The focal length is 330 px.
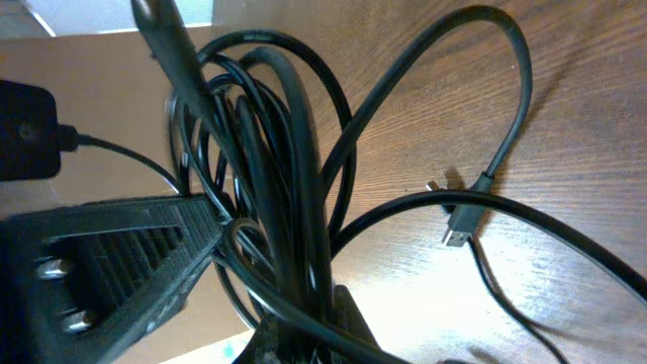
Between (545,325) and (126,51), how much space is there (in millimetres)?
978

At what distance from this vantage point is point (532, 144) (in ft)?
0.492

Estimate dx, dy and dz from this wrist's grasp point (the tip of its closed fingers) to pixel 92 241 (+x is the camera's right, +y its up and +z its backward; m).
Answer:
(-0.084, 0.013, -0.025)

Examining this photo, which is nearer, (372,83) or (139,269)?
(139,269)

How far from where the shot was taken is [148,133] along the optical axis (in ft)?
2.702

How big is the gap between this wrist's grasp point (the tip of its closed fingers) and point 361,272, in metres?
0.270

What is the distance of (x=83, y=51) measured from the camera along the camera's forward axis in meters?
0.790

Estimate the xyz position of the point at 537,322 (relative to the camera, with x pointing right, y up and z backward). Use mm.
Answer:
(112, -73, -168)

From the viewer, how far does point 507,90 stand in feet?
0.508

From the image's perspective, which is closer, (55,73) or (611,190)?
(611,190)

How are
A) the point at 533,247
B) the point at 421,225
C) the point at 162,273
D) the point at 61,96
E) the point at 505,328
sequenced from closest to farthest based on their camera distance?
the point at 162,273 < the point at 533,247 < the point at 505,328 < the point at 421,225 < the point at 61,96

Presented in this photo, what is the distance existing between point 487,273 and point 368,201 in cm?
13.0

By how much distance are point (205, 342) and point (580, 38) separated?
929 mm

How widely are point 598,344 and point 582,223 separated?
0.055 metres

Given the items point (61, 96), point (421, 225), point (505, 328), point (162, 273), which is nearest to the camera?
point (162, 273)

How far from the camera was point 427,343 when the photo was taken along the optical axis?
0.267 m

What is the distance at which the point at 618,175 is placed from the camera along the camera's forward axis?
0.122m

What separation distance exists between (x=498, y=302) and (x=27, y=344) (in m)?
0.219

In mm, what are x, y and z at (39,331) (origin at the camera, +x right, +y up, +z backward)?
(-99, -53, -114)

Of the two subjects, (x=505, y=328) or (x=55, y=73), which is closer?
(x=505, y=328)

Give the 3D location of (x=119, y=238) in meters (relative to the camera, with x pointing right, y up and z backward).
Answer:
(-0.074, -0.021, -0.120)

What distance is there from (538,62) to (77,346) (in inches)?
8.31

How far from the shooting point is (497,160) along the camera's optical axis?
6.53 inches

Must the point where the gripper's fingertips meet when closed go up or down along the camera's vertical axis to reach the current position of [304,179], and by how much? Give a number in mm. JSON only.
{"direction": "up", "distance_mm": 35}

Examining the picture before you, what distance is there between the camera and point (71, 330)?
0.117 m

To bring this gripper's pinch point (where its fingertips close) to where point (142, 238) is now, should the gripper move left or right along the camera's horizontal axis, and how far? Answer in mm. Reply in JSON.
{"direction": "left", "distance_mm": 66}

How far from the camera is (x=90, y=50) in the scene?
79.5cm
